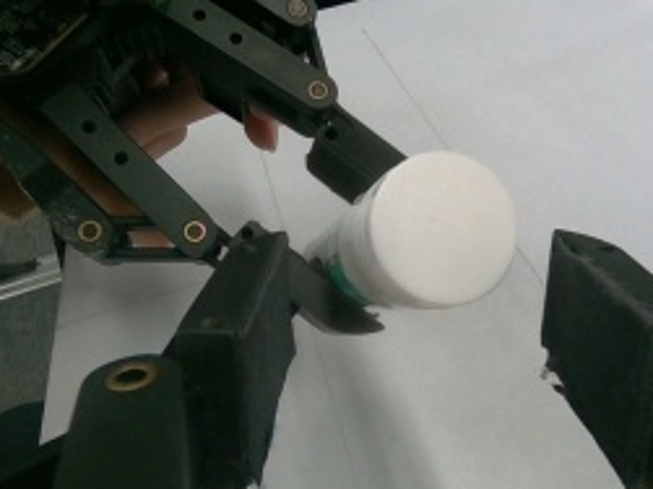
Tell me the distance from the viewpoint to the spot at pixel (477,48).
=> The spot at pixel (477,48) has a depth from the camera of 35.5 centimetres.
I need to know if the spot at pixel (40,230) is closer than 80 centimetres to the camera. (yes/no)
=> No
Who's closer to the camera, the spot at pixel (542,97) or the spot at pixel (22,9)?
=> Of the spot at pixel (542,97) and the spot at pixel (22,9), the lower depth value goes to the spot at pixel (22,9).
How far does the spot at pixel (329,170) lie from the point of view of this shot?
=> The spot at pixel (329,170) lies at roughly 14.6 centimetres from the camera.
